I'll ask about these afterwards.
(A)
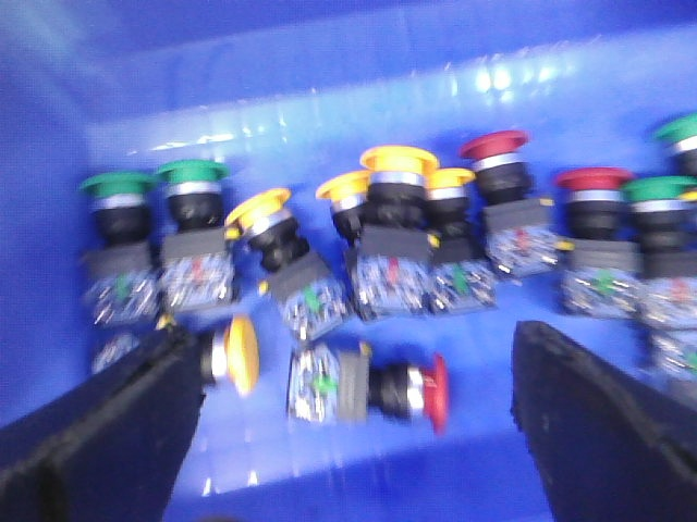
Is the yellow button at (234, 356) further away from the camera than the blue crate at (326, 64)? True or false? False.
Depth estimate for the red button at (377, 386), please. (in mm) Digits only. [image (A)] 264
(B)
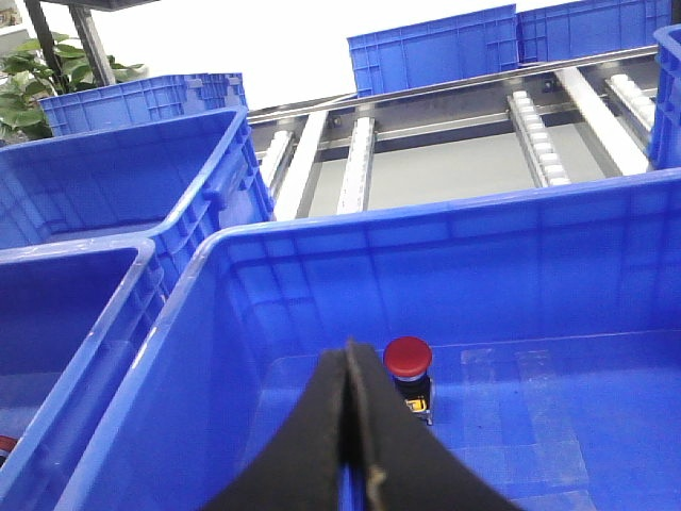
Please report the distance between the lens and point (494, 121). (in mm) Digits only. 1029
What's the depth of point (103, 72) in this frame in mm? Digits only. 2013
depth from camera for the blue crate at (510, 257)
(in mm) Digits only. 443
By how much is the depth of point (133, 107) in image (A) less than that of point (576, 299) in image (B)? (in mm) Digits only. 142
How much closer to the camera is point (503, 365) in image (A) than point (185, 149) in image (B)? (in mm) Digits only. 499
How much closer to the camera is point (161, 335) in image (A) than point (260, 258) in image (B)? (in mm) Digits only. 374
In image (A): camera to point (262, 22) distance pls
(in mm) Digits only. 323
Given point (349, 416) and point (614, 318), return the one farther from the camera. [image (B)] point (614, 318)
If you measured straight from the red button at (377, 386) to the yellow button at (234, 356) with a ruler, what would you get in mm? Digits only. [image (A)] 71
